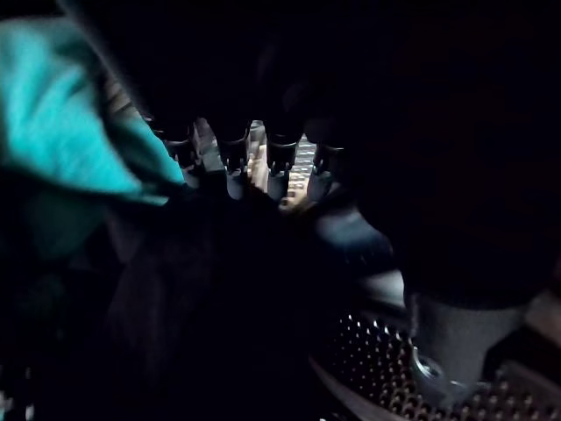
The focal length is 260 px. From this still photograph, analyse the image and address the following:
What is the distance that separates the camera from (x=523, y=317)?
6.0cm

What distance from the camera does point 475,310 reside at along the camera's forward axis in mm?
60

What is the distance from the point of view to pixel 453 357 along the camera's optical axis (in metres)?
0.074

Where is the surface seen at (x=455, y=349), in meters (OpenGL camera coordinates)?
(0.044, -0.035, -0.071)

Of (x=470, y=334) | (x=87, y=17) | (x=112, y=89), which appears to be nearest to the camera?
(x=87, y=17)

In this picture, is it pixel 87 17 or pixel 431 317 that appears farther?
pixel 431 317

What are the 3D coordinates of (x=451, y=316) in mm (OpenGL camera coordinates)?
(40, -24, -65)

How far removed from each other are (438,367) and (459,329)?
0.075ft

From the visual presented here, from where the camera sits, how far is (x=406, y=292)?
0.072 meters

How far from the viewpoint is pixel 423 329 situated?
0.073m

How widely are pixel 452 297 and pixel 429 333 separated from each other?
0.66 inches

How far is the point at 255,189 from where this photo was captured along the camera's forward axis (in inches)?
6.00

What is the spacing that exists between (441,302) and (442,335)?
12 mm

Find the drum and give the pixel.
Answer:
[377, 359]

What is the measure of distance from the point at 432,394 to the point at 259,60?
0.351ft

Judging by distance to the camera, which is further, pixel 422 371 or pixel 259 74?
pixel 422 371

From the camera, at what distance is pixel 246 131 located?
0.090m

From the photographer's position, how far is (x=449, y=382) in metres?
0.080
